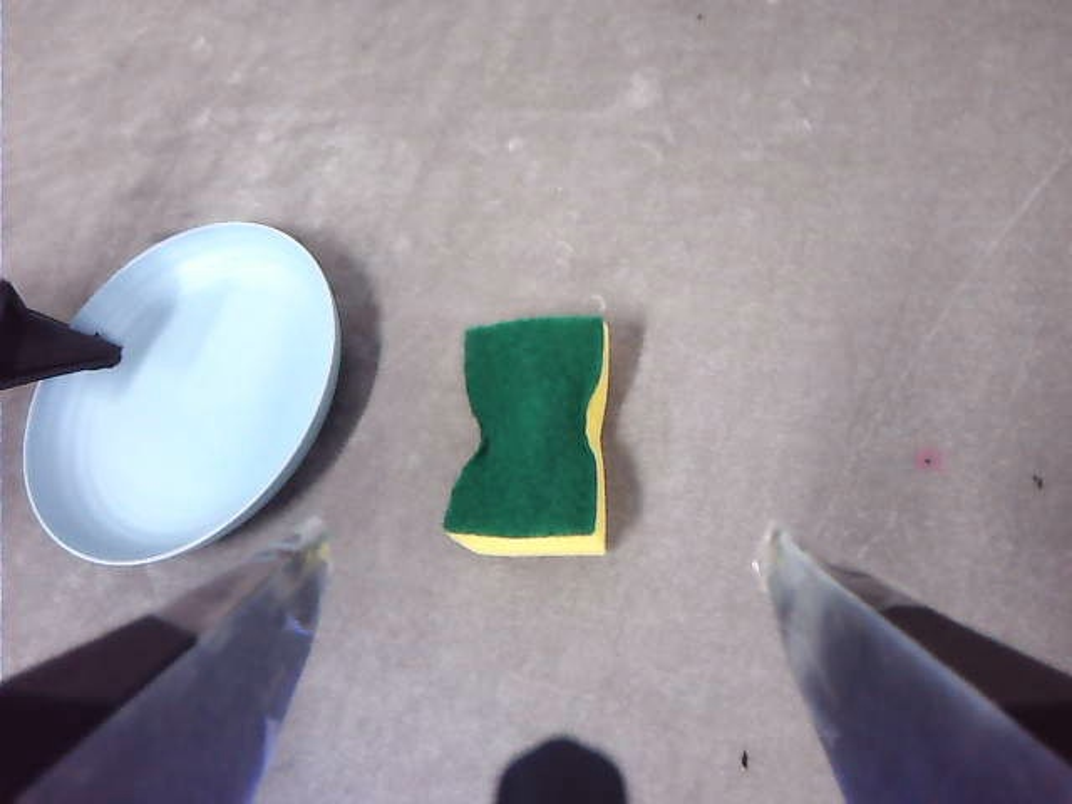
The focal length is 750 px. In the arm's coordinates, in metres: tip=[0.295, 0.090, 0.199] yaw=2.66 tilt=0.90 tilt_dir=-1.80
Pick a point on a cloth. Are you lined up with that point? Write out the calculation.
Cloth: at (531, 432)
Where the gripper would land if lowered vertically: (685, 688)
Error right in the image: about -0.052 m
Error up in the image: about 0.097 m
Image right, in the arm's axes = (cos(yaw), sin(yaw)) = (cos(2.66), sin(2.66)) = (-0.886, 0.463)
Image up, in the arm's axes = (-sin(yaw), cos(yaw)) = (-0.463, -0.886)
Move = error right * image right + error up * image up = -0.052 * (-0.886, 0.463) + 0.097 * (-0.463, -0.886) = (0.001, -0.110) m
Goal = tip + move = (0.295, 0.090) + (0.001, -0.110) = (0.296, -0.020) m
Length of the move = sqrt(0.001^2 + (-0.110)^2) = 0.110 m
Lined up (within 0.02 m)? 0.110 >= 0.02, so no
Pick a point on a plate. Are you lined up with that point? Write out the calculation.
Plate: at (170, 402)
Where the gripper would land if lowered vertically: (685, 688)
Error right in the image: about -0.279 m
Error up in the image: about 0.158 m
Image right, in the arm's axes = (cos(yaw), sin(yaw)) = (cos(2.66), sin(2.66)) = (-0.886, 0.463)
Image up, in the arm's axes = (-sin(yaw), cos(yaw)) = (-0.463, -0.886)
Move = error right * image right + error up * image up = -0.279 * (-0.886, 0.463) + 0.158 * (-0.463, -0.886) = (0.174, -0.269) m
Goal = tip + move = (0.295, 0.090) + (0.174, -0.269) = (0.469, -0.179) m
Length of the move = sqrt(0.174^2 + (-0.269)^2) = 0.320 m
Lined up (within 0.02 m)? 0.320 >= 0.02, so no
